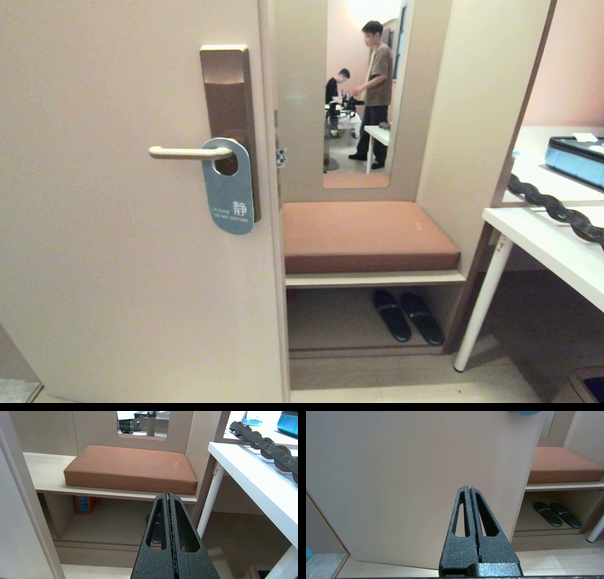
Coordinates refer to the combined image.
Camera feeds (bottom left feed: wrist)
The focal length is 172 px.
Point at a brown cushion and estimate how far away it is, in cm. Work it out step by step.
Position in the image: (129, 467)
Edge pixels: (69, 464), (193, 474)
Size in pixels = √((193 - 69)² + (474 - 464)²) = 124 px
Actual size ≈ 68.2 cm
Depth = focal length × actual size / size in pixels = 172 × 68.2 / 124 = 94.6 cm
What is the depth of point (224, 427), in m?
0.689
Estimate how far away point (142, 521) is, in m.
1.263
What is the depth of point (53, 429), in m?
1.153
